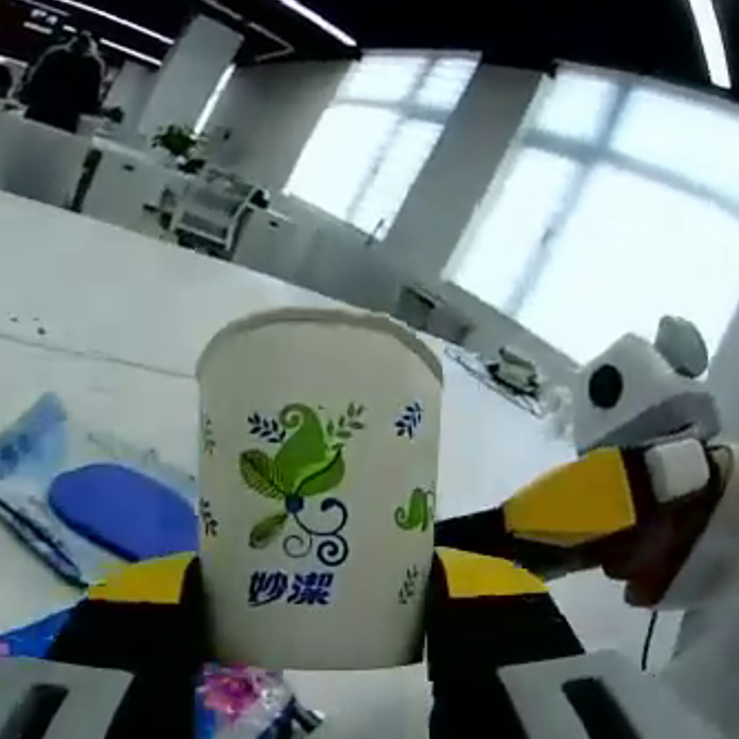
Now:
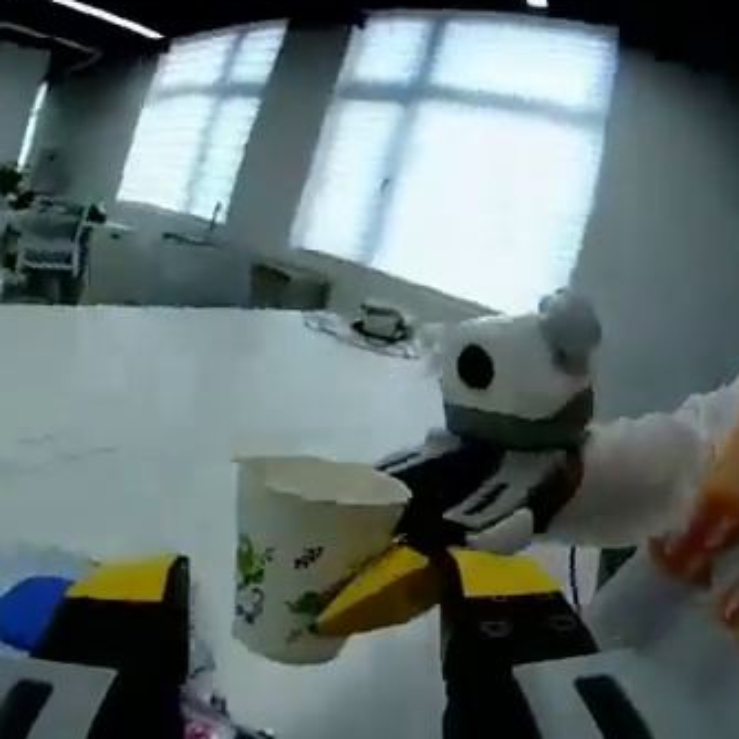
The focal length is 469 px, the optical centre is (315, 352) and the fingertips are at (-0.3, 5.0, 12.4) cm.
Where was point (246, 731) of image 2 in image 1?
[297, 705]
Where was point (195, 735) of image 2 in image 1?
[243, 687]
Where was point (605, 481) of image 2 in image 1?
out of view
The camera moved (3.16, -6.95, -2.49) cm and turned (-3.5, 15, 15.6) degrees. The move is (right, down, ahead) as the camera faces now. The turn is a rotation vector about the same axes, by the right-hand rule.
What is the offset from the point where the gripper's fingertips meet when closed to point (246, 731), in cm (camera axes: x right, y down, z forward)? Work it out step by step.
Same point in image 1: (297, 705)
Lens distortion: too large to triangulate
Depth by eye ≈ 22.1 cm
Right of the camera ≈ -4.3 cm
Down from the camera ≈ 23.8 cm
Offset = (right, down, depth) - fingertips = (-4.3, 23.8, 22.1) - (-0.3, 5.0, 12.4) = (-4.0, 18.8, 9.7) cm
Between the fingers? no
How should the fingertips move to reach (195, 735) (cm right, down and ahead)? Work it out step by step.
Same point in image 1: (243, 687)
Lens distortion: too large to triangulate
Depth by eye ≈ 19.3 cm
Right of the camera ≈ -6.8 cm
Down from the camera ≈ 21.7 cm
Offset = (right, down, depth) - fingertips = (-6.8, 21.7, 19.3) - (-0.3, 5.0, 12.4) = (-6.5, 16.7, 6.9) cm
Between the fingers? no
